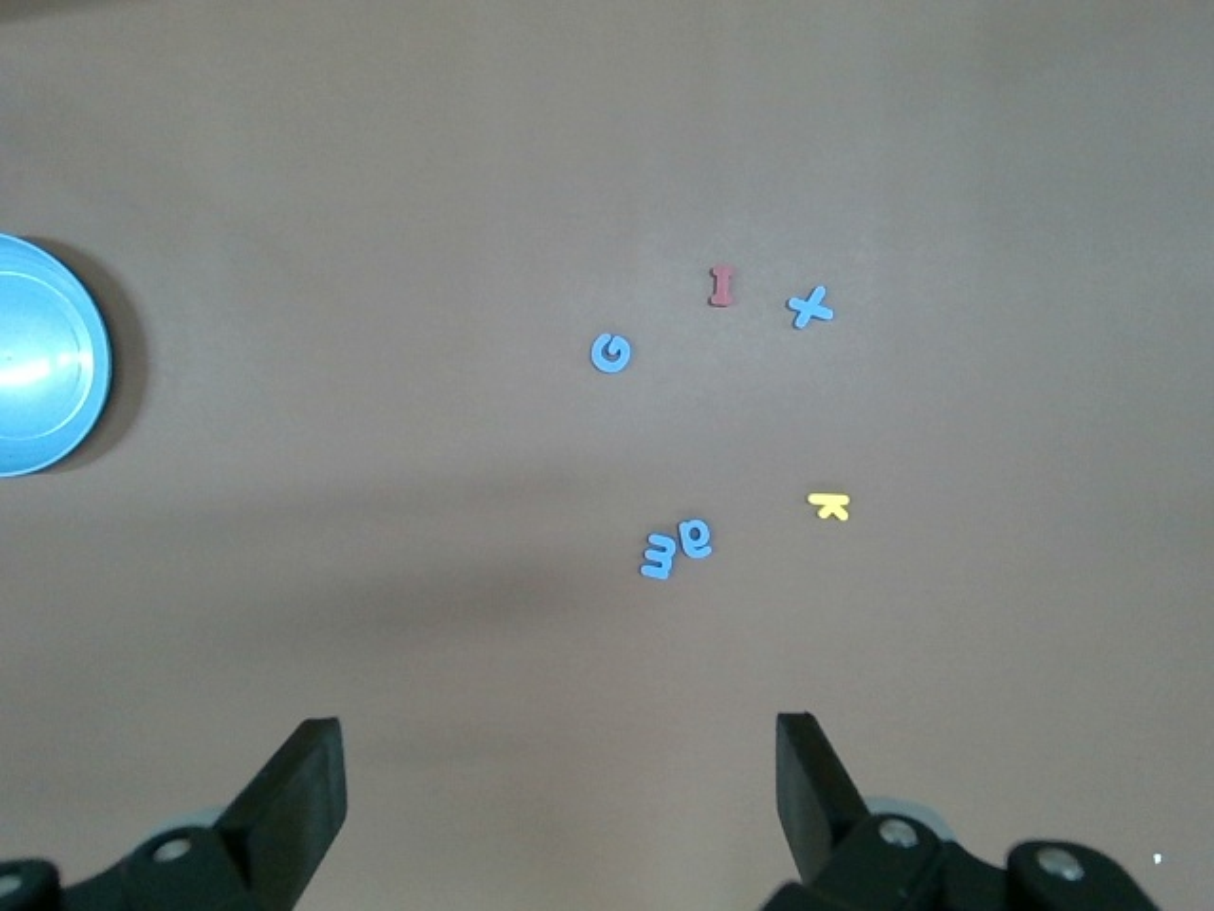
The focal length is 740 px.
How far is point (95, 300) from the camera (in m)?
0.610
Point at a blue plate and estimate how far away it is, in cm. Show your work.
Position in the image: (52, 331)
Endpoints: (55, 259), (55, 462)
Size in pixels = 462 − 259 = 203 px
Actual size ≈ 16.6 cm
Distance from the camera = focal length × actual size ÷ size in pixels = 740 × 16.6 ÷ 203 = 60.5 cm
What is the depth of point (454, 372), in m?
0.613
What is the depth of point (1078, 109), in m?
0.573
